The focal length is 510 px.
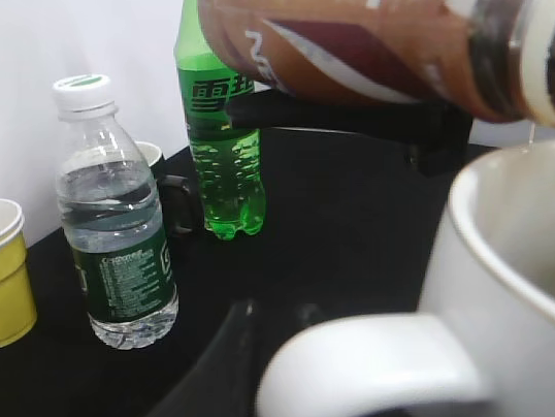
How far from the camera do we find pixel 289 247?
1.412ft

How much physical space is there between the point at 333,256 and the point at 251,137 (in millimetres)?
119

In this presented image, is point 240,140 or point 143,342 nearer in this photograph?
point 143,342

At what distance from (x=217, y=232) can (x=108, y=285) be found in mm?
152

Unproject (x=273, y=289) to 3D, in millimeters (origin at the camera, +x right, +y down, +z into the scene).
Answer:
(-3, 61, 381)

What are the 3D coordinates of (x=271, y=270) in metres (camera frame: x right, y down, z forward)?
(-0.005, 0.050, 0.402)

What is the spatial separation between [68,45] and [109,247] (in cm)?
26.1

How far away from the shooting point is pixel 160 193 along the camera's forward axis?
15.55 inches

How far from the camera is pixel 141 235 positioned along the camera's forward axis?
11.95 inches

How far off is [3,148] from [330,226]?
287 mm

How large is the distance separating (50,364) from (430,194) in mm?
360

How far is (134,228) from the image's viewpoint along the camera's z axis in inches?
11.76

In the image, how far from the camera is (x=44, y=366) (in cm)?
32.4

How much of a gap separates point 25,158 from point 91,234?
0.634 ft

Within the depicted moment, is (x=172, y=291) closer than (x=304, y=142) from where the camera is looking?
Yes

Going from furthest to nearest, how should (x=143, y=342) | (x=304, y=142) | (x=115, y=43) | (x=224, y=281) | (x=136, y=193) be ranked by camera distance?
(x=304, y=142), (x=115, y=43), (x=224, y=281), (x=143, y=342), (x=136, y=193)

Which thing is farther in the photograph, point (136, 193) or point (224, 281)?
point (224, 281)

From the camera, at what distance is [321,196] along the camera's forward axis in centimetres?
50.9

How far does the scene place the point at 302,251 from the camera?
1.391 feet

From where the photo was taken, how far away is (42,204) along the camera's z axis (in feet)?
1.525

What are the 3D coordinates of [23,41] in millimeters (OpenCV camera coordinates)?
(-215, -141, 425)

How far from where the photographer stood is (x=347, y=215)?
18.62 inches

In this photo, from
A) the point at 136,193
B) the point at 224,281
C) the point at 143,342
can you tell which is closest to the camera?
the point at 136,193
